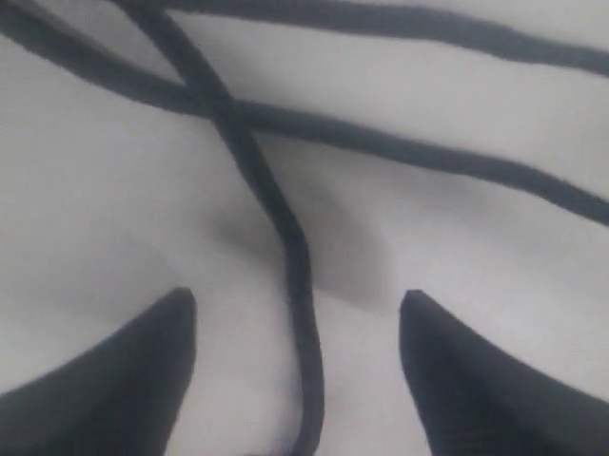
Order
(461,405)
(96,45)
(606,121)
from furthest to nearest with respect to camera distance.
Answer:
(606,121) > (96,45) > (461,405)

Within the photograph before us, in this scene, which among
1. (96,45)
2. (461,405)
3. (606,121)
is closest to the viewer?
(461,405)

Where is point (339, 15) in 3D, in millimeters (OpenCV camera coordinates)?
(9, -47, 117)

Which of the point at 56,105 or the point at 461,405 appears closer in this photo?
the point at 461,405

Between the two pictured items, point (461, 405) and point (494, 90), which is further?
point (494, 90)

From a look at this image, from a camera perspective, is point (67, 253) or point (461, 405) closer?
point (461, 405)

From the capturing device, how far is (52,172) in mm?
117

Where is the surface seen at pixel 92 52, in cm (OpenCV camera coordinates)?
(-4.9, -3.6, 11.0)

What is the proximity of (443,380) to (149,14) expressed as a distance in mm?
103

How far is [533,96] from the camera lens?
0.129m

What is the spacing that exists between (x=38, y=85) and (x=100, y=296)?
55 mm

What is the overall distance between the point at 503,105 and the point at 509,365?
7.4 cm

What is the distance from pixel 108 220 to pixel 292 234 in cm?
4.8

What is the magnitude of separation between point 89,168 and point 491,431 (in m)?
0.103

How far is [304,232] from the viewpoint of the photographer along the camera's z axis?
0.426 feet

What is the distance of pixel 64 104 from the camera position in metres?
0.112

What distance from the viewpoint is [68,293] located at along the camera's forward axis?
12.5cm

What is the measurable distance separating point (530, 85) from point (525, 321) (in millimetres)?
73

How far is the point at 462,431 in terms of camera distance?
0.082m

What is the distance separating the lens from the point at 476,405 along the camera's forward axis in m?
0.077

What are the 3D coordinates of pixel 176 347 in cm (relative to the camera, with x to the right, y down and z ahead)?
(-2.8, 3.1, 10.3)

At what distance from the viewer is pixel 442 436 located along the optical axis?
0.303ft

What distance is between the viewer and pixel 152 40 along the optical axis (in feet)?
0.366
